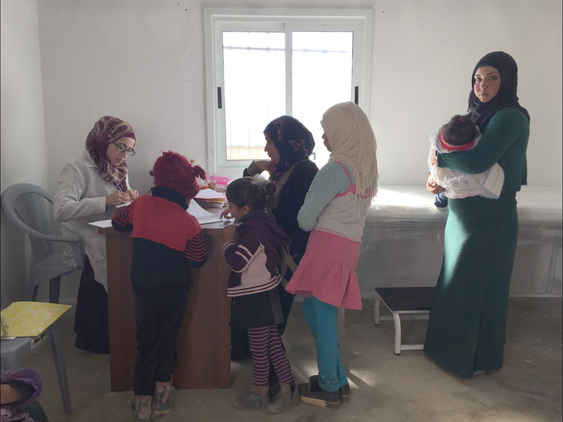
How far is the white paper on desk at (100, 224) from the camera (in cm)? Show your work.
Opposite edges: (89, 224), (111, 221)
Physical span ≈ 9.2 cm
Span in pixels = √((111 - 89)² + (224 - 221)²) = 22 px
Focal length ≈ 440 px
Distance = focal length × physical span / span in pixels = 440 × 9.2 / 22 = 184.0 cm
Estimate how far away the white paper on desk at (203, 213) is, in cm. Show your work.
Opposite edges: (190, 200), (220, 221)
Physical span ≈ 15.9 cm
Span in pixels = √((220 - 190)² + (221 - 200)²) = 37 px
Distance = focal length × physical span / span in pixels = 440 × 15.9 / 37 = 189.1 cm
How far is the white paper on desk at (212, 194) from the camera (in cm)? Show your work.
Opposite edges: (194, 196), (225, 196)
Physical span ≈ 16.2 cm
Span in pixels = 225 - 194 = 31 px
Distance = focal length × physical span / span in pixels = 440 × 16.2 / 31 = 229.9 cm
